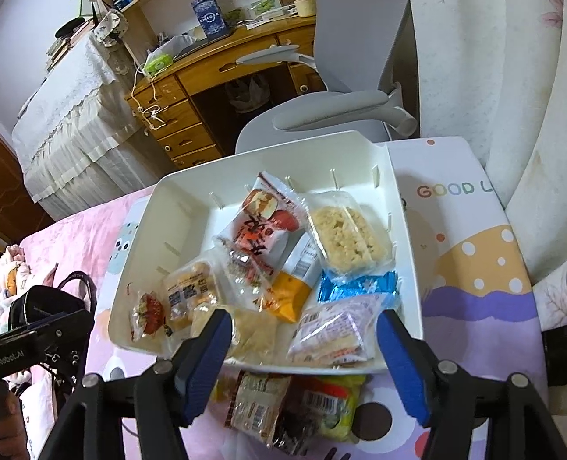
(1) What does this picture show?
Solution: A white plastic bin of wrapped snacks sits on a colourful patterned surface with more packets in front of it, while a grey office chair and a wooden desk stand behind.
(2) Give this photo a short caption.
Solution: Packaged snacks in and beside a white bin
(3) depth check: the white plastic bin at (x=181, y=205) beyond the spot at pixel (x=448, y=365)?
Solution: yep
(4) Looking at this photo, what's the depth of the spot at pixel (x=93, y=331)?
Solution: 376 mm or so.
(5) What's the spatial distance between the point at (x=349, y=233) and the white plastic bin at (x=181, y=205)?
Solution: It's about 266 mm.
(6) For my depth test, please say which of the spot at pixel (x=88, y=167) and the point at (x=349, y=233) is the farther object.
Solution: The spot at pixel (x=88, y=167) is the more distant one.
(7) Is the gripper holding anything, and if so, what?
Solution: No, it isn't holding anything
